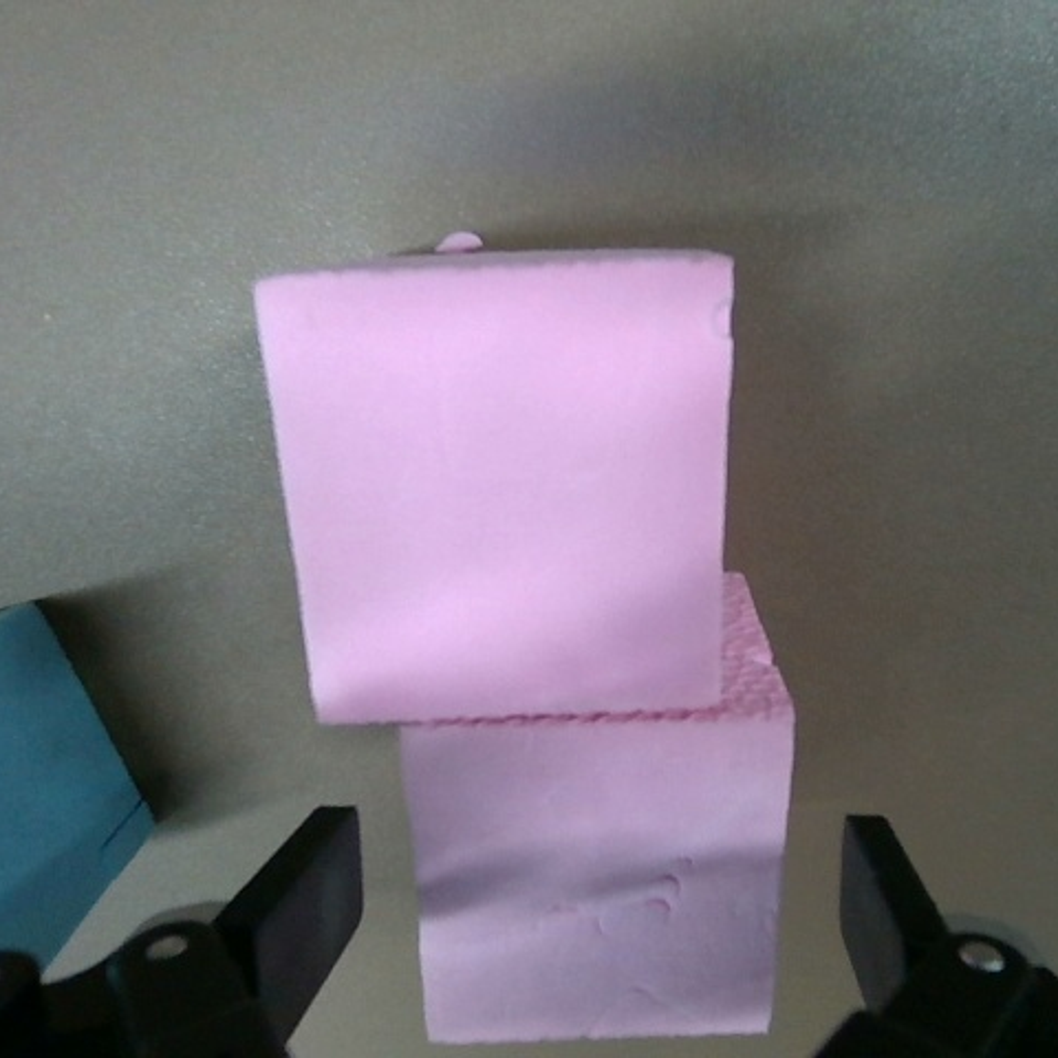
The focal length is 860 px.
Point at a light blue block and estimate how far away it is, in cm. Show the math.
Location: (47, 816)
Edges: (47, 624), (47, 962)
Apparent size = 962 - 624 = 338 px
Physical size ≈ 6.6 cm
Distance = focal length · physical size / apparent size = 860 · 6.6 / 338 = 16.8 cm
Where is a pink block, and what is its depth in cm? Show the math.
Location: (503, 419)
Edges: (285, 495), (723, 475)
Apparent size = √((723 - 285)² + (495 - 475)²) = 438 px
Physical size ≈ 5.9 cm
Distance = focal length · physical size / apparent size = 860 · 5.9 / 438 = 11.6 cm
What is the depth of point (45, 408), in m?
0.166
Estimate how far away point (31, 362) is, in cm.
16.3
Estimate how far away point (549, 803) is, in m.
0.132
